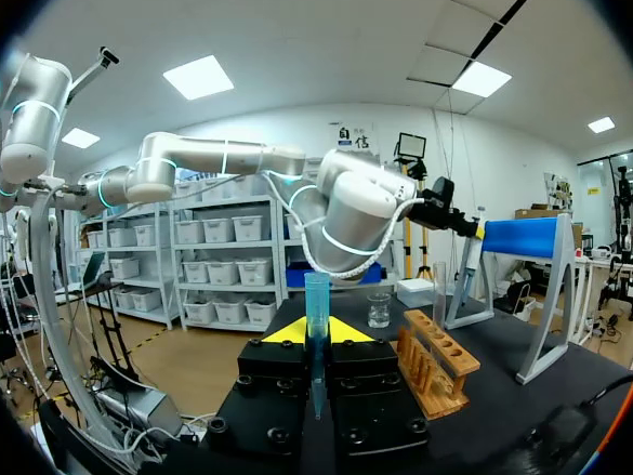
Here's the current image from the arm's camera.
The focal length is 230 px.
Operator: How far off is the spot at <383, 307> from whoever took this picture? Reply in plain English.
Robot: From where the picture was taken, the spot at <383, 307> is about 55.7 cm away.
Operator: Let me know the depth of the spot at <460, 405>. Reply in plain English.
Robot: Seen from the camera, the spot at <460, 405> lies at a depth of 20.4 cm.
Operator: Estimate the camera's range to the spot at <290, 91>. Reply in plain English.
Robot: The distance between the lens and the spot at <290, 91> is 220.5 cm.
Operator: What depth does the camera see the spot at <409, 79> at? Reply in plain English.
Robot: The spot at <409, 79> has a depth from the camera of 191.0 cm.
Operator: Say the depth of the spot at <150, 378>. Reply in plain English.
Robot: Seen from the camera, the spot at <150, 378> lies at a depth of 112.7 cm.
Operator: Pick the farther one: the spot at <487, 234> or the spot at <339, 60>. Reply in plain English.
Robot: Between the spot at <487, 234> and the spot at <339, 60>, the one lying at greater depth is the spot at <339, 60>.
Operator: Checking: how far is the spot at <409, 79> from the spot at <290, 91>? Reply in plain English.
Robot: A straight line from the spot at <409, 79> to the spot at <290, 91> would be 134.9 cm long.
